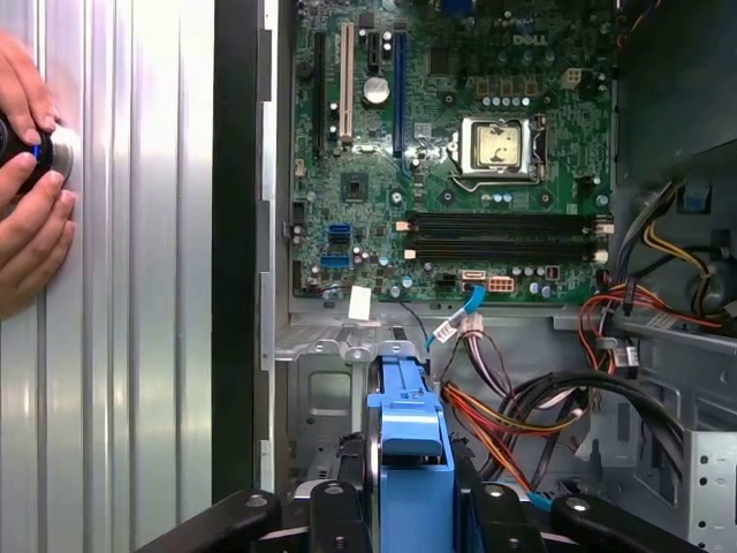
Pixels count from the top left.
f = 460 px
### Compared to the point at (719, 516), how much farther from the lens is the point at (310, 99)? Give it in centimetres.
14.5 centimeters.

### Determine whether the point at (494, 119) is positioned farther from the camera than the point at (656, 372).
Yes.

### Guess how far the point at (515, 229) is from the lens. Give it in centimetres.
34.7 centimeters.

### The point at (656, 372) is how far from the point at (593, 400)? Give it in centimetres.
4.4 centimeters.

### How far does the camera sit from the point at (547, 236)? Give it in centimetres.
34.8 centimeters.

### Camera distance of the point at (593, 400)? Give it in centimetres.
31.1 centimeters.

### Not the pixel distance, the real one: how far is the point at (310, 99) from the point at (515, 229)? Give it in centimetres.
18.7 centimeters.

